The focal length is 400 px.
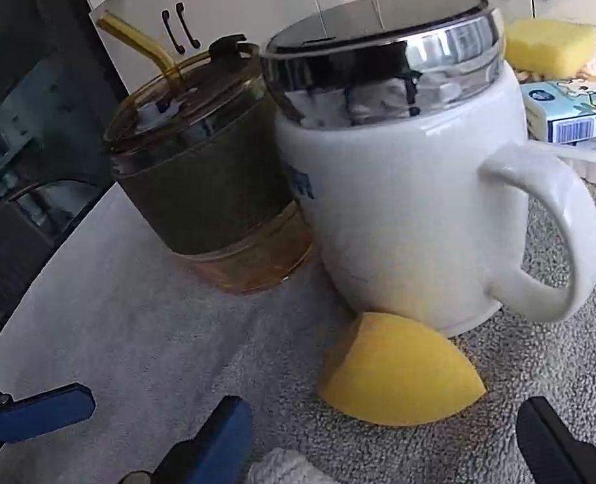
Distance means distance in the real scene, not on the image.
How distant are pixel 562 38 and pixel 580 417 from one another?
250 mm

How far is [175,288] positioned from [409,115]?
0.637 feet

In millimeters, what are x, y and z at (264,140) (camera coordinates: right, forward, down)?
(-15, 166, -43)

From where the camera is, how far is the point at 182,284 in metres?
0.246

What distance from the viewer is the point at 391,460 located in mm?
125

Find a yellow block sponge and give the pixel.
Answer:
[547, 44]

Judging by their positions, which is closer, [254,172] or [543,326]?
[543,326]

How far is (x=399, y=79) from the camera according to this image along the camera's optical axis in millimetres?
90

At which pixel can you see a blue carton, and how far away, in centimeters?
[581, 112], 18.9 centimeters

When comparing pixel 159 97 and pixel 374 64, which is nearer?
pixel 374 64

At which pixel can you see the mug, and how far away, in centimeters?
(415,182), 10.3 centimeters

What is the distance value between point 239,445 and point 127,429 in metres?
0.118

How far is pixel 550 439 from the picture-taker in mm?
73

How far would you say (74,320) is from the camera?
0.274 meters

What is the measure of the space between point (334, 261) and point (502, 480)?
0.098 m

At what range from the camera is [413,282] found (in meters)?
0.128

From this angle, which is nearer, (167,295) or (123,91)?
(167,295)

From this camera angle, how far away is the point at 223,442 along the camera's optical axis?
0.307ft

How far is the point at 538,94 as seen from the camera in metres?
0.212

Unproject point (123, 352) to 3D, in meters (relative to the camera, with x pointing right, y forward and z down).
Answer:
(-0.110, 0.225, 0.063)
